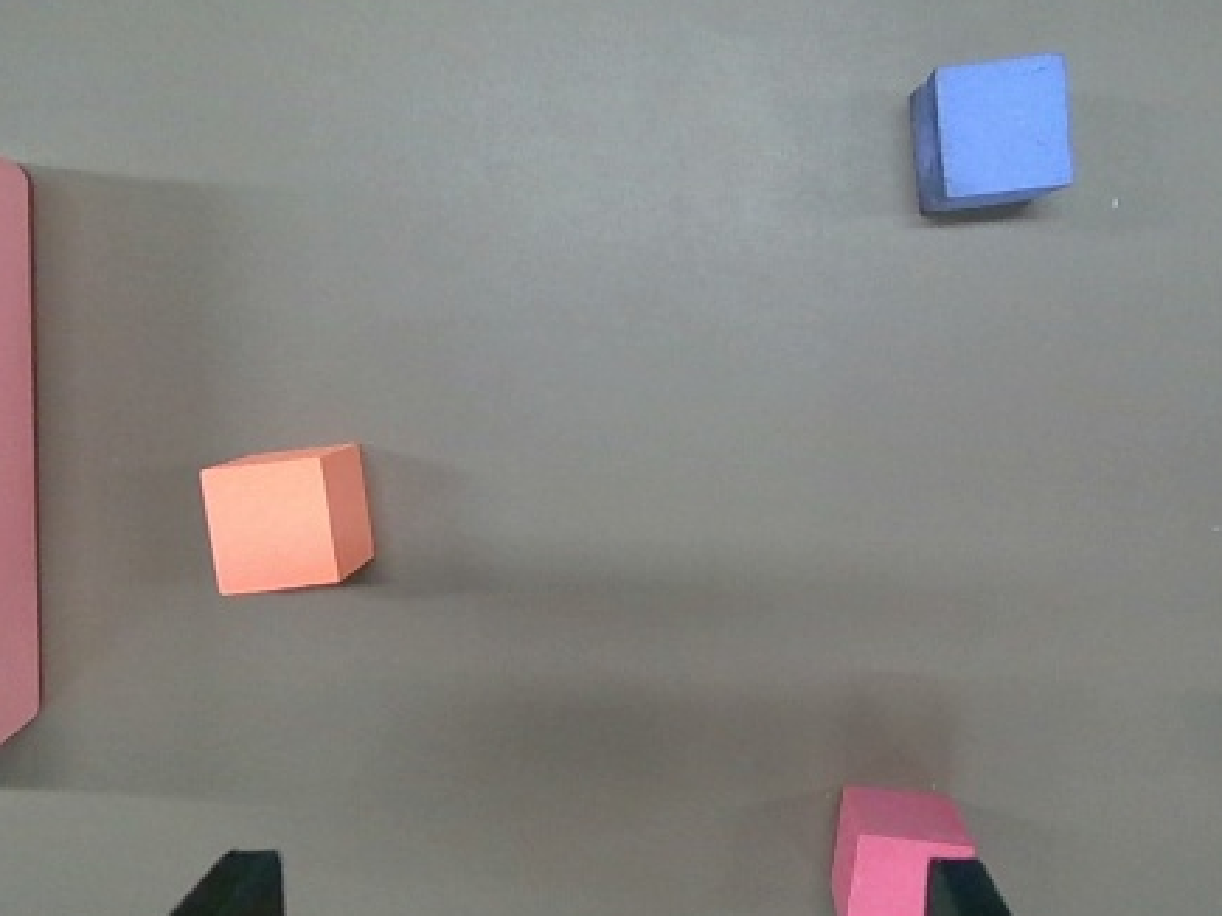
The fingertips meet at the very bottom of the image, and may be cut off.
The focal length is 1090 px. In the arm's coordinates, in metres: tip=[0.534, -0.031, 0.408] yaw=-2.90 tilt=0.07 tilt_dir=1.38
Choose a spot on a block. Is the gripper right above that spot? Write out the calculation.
Block: at (285, 512)
Where the gripper would land: (682, 465)
Offset right in the picture ≈ -0.189 m
Offset up in the picture ≈ -0.011 m
Picture right, in the arm's axes = (cos(yaw), sin(yaw)) = (cos(-2.90), sin(-2.90)) = (-0.971, -0.239)
Picture up, in the arm's axes = (-sin(yaw), cos(yaw)) = (0.239, -0.971)
Move = offset right × picture right + offset up × picture up = -0.189 × (-0.971, -0.239) + (-0.011) × (0.239, -0.971) = (0.181, 0.056) m
Target = tip + move = (0.534, -0.031) + (0.181, 0.056) = (0.715, 0.025) m
Length of the move = √(0.181² + 0.056²) = 0.189 m
Lined up (within 0.02 m)? 0.189 ≥ 0.02, so no
